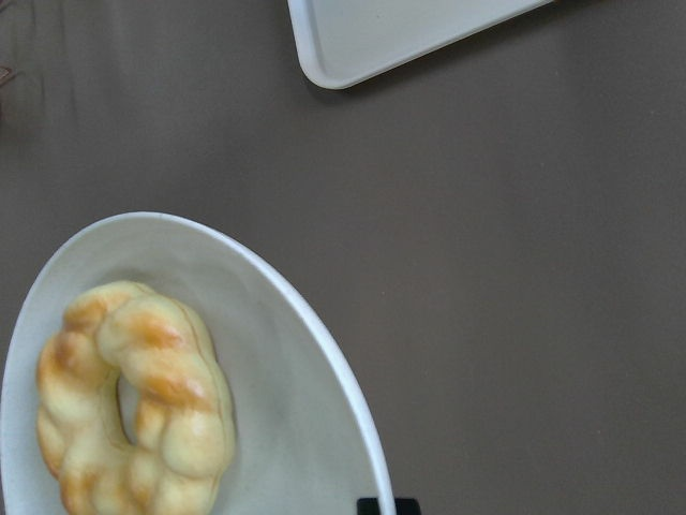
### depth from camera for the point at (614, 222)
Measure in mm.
288mm

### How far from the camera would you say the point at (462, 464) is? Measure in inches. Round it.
13in

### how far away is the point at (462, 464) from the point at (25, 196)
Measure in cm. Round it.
53cm

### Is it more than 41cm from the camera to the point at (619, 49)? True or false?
false

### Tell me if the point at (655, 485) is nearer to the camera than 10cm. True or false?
false

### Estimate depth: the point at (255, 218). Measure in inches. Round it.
16in

